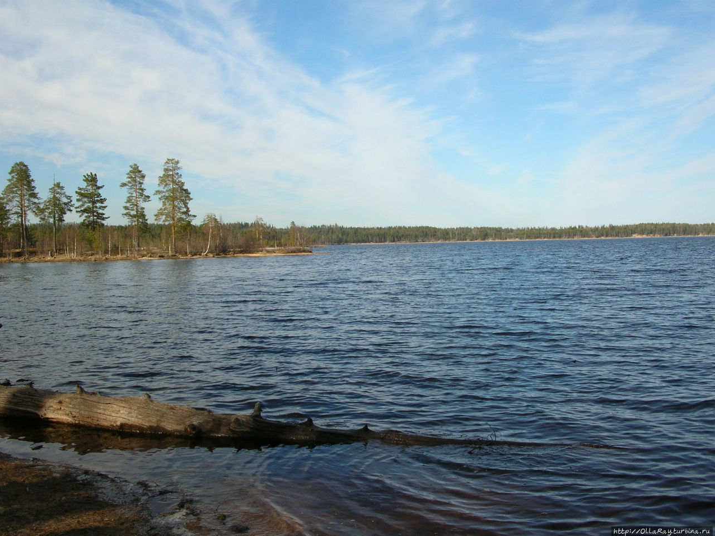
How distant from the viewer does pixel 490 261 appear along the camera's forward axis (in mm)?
75450

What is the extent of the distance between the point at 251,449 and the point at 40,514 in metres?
3.55

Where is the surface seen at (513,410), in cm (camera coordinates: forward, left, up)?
(1062, -362, -331)

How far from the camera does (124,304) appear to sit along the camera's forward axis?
1162 inches

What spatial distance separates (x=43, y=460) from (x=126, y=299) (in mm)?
26592

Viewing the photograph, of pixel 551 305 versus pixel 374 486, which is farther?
pixel 551 305

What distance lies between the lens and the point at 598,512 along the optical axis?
21.7 feet

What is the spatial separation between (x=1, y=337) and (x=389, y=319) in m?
17.0

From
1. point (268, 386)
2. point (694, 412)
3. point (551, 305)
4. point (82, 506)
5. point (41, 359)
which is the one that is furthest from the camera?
point (551, 305)

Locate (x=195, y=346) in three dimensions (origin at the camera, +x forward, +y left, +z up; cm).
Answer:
(1776, 627, -304)

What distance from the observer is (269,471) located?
779 centimetres

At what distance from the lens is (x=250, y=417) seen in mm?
8779

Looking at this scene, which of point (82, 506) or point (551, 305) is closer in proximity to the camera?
point (82, 506)

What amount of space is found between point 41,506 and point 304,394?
6.56 m

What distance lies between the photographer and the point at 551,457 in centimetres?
831

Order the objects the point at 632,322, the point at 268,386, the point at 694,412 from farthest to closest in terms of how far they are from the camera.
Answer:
the point at 632,322, the point at 268,386, the point at 694,412

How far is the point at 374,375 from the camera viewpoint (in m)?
13.6

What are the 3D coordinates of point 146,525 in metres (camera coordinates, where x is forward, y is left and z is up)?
(5.77, 2.66, -3.25)

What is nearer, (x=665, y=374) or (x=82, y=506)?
(x=82, y=506)

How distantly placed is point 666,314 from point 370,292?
1874 cm

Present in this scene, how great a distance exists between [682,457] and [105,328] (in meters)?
22.0

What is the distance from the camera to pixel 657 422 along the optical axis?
32.3 ft

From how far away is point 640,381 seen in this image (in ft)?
41.2
